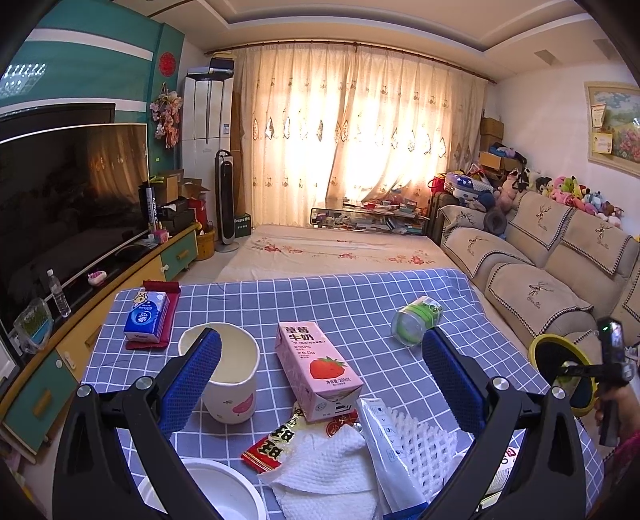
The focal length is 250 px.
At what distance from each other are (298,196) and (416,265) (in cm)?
154.8

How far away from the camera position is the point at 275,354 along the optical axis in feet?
0.939

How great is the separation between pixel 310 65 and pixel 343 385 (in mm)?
2945

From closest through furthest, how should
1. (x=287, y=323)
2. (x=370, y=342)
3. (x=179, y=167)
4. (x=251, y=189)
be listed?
(x=287, y=323), (x=370, y=342), (x=179, y=167), (x=251, y=189)

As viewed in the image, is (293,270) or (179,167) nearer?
(293,270)

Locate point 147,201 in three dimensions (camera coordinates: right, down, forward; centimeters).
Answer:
(-125.5, -45.5, 146.3)

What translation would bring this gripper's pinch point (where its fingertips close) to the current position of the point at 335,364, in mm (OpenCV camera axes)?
(16, 58, 82)

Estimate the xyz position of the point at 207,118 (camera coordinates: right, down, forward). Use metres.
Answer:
(-1.070, -1.400, 1.907)

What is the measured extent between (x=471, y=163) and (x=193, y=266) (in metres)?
3.198

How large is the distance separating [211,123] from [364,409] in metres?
2.552

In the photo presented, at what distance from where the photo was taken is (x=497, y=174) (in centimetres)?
196.9

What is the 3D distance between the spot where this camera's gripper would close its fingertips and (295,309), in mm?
233

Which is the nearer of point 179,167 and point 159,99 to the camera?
point 159,99

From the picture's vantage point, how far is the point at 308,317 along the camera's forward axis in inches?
13.84

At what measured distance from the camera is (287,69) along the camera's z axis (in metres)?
2.084

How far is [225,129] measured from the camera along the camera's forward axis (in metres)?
2.064

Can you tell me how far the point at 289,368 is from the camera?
0.752ft

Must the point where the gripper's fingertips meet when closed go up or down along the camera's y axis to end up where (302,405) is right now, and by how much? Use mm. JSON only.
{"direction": "down", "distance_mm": 90}

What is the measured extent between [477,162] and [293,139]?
2.160 meters

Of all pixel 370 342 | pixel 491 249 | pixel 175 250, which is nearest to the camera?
pixel 370 342

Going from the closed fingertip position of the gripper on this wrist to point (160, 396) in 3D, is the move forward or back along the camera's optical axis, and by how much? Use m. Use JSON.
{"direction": "back", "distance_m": 0.073}

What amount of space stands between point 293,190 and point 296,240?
833 mm

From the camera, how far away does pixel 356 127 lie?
2.389 meters

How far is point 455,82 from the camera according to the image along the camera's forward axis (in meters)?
1.967

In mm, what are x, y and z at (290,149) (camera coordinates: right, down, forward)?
(-303, -1260, 2501)

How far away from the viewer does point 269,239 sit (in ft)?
7.076

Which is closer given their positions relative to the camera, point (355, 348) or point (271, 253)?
point (355, 348)
